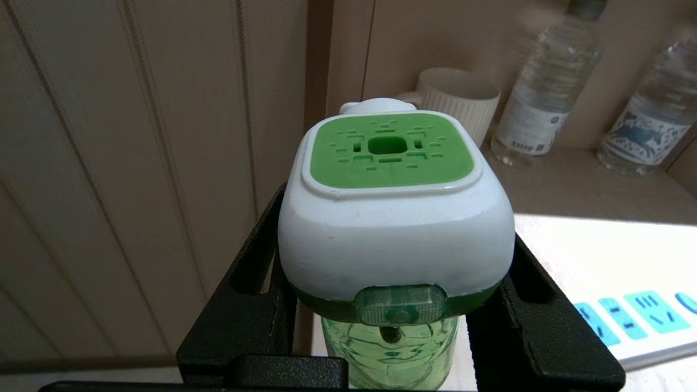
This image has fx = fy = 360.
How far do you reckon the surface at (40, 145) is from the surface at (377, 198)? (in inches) About 22.6 inches.
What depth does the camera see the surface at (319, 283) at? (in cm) About 8.0 centimeters.
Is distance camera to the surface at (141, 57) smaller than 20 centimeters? Nope.
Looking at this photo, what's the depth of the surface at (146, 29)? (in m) About 0.398 meters.
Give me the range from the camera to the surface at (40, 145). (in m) About 0.472 meters.
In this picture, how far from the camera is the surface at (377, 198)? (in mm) About 78 millimeters.
